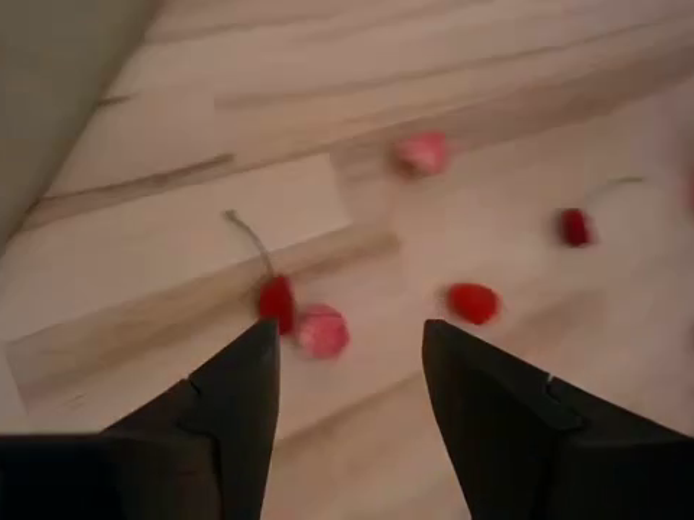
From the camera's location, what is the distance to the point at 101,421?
207mm

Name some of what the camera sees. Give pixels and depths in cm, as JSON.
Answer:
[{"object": "stemmed cherry", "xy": [275, 301], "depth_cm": 23.7}, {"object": "pale red berry", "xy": [321, 331], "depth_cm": 23.8}]

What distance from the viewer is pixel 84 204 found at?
20.6 centimetres

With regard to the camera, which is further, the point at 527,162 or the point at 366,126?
the point at 527,162

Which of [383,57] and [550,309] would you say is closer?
[383,57]

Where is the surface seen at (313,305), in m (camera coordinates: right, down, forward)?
(-0.018, 0.024, 0.249)

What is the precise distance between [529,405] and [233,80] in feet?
0.71

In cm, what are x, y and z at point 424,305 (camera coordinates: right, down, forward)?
(4.4, 2.7, 27.6)

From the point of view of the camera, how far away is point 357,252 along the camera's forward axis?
0.26m

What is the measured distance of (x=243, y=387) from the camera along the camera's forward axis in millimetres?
70

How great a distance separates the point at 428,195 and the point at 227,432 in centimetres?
23.4

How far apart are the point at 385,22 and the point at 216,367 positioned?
0.822ft

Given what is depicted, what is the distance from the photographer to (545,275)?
312 mm

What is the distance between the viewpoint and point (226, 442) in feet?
0.20

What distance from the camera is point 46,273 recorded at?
0.653 feet

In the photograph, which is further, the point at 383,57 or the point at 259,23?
the point at 383,57

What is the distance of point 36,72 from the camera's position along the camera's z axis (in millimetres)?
190

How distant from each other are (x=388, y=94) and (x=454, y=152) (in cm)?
5.3
